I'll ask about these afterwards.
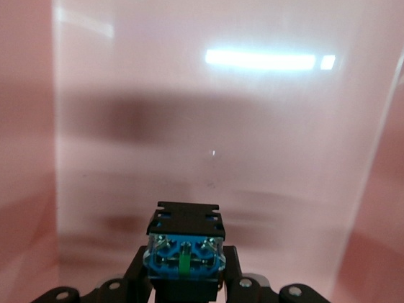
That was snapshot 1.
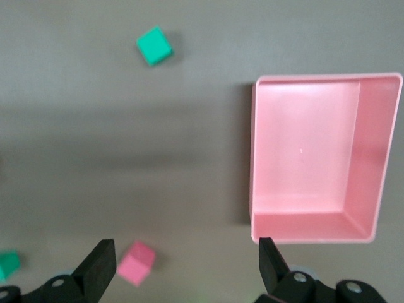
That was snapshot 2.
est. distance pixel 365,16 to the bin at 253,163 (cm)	35.3
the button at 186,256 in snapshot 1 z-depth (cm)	11.7
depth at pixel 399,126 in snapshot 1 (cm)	16.5
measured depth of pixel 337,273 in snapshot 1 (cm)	20.5
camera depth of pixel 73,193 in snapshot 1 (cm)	21.5
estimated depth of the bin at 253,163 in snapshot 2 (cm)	47.0
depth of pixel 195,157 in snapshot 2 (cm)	55.4
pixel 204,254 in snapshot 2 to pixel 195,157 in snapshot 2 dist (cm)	26.3
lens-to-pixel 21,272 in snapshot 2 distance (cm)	66.9
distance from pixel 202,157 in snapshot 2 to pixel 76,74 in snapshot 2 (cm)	32.3
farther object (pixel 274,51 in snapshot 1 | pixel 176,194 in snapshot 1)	pixel 176,194 in snapshot 1
